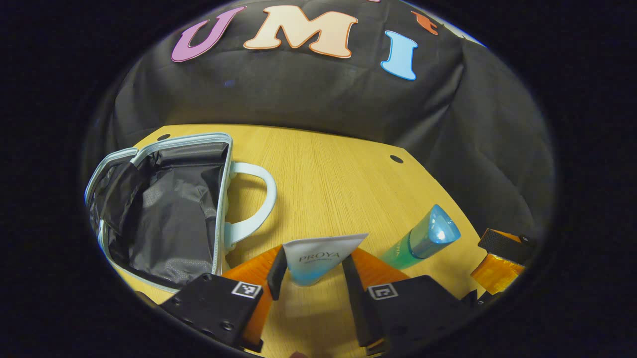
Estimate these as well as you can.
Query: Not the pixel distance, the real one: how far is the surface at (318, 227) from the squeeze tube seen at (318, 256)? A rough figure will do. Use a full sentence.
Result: The vector from the surface at (318, 227) to the squeeze tube seen at (318, 256) has a length of 130 mm.
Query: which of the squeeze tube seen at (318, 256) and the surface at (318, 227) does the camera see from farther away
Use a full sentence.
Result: Measured from the camera, the farther of the squeeze tube seen at (318, 256) and the surface at (318, 227) is the surface at (318, 227).
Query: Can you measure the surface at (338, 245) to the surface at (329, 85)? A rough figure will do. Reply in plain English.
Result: Straight-line distance, the surface at (338, 245) to the surface at (329, 85): 528 mm.
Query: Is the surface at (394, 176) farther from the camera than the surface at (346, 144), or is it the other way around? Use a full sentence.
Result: Of the surface at (394, 176) and the surface at (346, 144), the one sitting further away is the surface at (346, 144).
